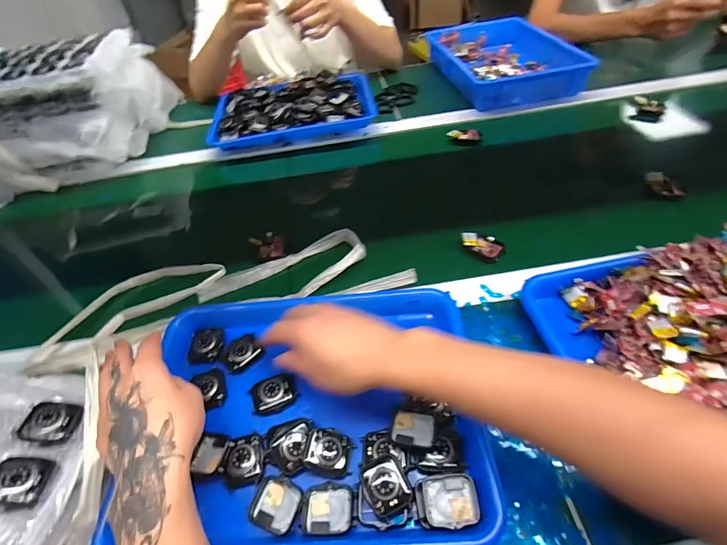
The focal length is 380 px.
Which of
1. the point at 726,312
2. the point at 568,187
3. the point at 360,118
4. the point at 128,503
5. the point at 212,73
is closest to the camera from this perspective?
the point at 128,503

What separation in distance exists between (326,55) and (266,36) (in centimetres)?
15.2

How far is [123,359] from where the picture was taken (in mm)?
340

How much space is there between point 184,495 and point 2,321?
0.818 m

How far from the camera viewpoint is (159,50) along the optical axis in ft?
6.772

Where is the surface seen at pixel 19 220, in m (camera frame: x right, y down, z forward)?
(-0.741, -0.112, 0.813)

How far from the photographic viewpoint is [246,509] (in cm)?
32.7

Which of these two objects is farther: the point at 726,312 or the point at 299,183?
the point at 299,183

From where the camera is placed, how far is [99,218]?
76.6cm

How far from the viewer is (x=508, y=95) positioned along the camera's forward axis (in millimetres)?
737

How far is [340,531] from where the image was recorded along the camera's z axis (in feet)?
1.010

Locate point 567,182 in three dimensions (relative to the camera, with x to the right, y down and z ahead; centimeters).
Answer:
(75.7, -33.5, 141.5)

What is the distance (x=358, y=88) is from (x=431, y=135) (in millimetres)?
231

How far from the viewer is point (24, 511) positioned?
287mm

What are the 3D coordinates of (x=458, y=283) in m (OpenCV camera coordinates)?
(0.121, 0.014, 0.486)

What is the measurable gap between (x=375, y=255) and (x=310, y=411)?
0.232 m

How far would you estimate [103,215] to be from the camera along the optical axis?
769 mm

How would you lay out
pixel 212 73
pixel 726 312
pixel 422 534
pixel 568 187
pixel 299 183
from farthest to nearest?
pixel 568 187 → pixel 299 183 → pixel 212 73 → pixel 726 312 → pixel 422 534

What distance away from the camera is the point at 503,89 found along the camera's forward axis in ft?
2.384

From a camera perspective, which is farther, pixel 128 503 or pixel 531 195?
pixel 531 195

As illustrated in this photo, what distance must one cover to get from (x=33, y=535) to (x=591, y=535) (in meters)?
0.424

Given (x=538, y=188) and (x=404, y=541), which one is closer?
(x=404, y=541)

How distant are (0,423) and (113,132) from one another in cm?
54.8
